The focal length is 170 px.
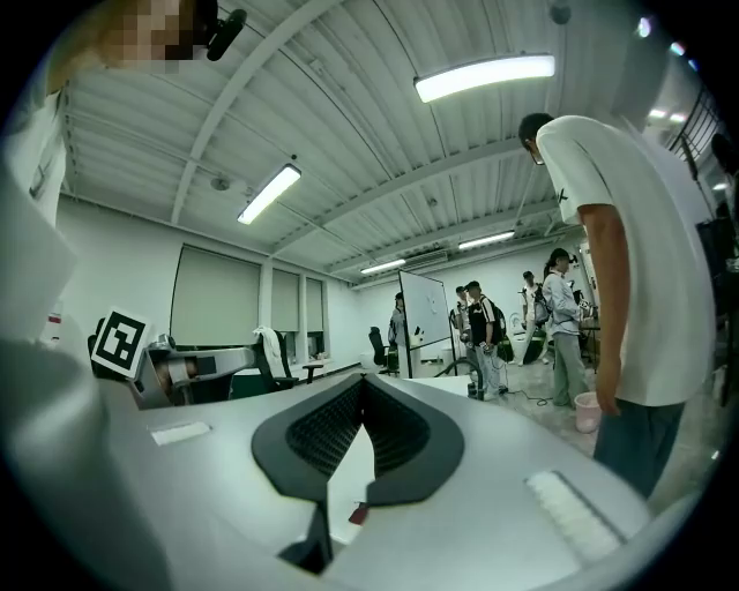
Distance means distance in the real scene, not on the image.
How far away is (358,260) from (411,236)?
137.1 cm

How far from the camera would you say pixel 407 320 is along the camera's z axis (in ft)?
5.72

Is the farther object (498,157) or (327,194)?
(327,194)

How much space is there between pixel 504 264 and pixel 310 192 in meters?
4.40

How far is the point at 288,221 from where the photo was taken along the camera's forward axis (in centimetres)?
252.1

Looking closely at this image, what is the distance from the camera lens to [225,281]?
264.0 cm

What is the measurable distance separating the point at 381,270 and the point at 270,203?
3.17 meters

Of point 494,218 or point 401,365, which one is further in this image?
point 494,218

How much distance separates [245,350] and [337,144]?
6.564ft

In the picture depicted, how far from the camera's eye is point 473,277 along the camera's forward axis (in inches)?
155.00

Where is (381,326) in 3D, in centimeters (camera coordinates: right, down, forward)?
(37.5, 102.9, 489.0)

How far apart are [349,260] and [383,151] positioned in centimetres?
282.1

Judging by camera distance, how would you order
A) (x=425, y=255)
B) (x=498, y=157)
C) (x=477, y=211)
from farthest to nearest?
1. (x=425, y=255)
2. (x=477, y=211)
3. (x=498, y=157)

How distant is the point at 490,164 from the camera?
165.2 centimetres

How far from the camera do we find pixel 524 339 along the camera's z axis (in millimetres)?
2765

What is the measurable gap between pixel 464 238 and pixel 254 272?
4551mm

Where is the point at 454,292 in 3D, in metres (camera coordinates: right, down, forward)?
(2.174, 0.063, 4.135)

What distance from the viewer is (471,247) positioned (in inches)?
153.18

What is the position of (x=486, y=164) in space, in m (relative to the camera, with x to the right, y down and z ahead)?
(1.495, -1.592, 1.659)

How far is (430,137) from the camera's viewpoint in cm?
139.8

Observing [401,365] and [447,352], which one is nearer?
[401,365]

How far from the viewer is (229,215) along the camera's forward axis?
2075 mm

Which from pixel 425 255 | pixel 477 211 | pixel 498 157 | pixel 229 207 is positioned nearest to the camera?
pixel 498 157
